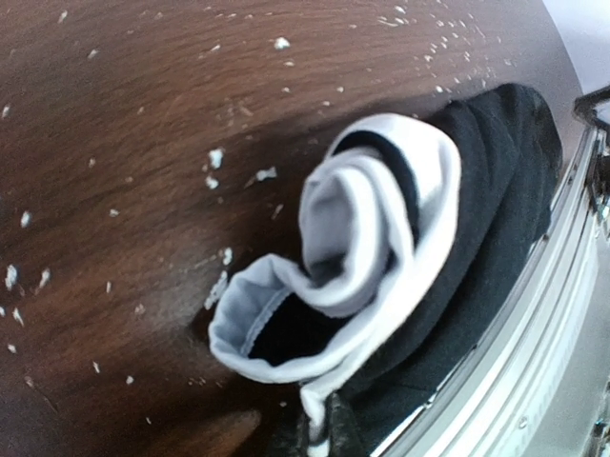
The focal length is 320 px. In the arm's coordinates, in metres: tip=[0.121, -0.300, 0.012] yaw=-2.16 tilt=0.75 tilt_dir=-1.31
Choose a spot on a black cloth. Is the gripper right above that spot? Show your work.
Black cloth: pixel (505, 148)
Going straight down, the gripper lands at: (311, 397)
Offset right in the image ≈ 0.080 m
Offset up in the image ≈ 0.093 m
Image right, in the arm's axes = (cos(yaw), sin(yaw)) = (cos(-2.16), sin(-2.16)) = (-0.556, -0.831)
Image up, in the arm's axes = (-sin(yaw), cos(yaw)) = (0.831, -0.556)
Move = offset right · image right + offset up · image up = 0.080 · (-0.556, -0.831) + 0.093 · (0.831, -0.556) = (0.033, -0.118) m
New position = tip + move = (0.121, -0.300) + (0.033, -0.118) = (0.154, -0.418) m
Length of the move = √(0.033² + (-0.118)²) = 0.123 m
Lined up (within 0.02 m)? 0.123 ≥ 0.02, so no
